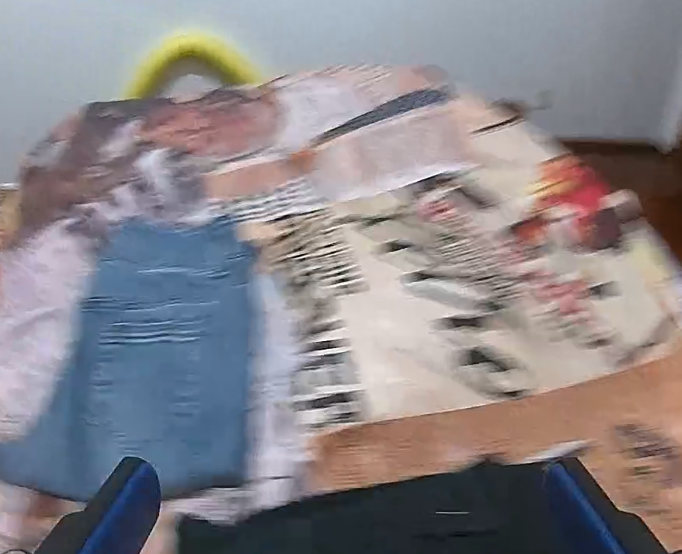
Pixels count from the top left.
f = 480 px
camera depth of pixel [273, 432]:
0.341 meters.
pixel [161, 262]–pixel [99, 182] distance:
0.182 meters.
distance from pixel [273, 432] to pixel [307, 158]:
0.378 meters.
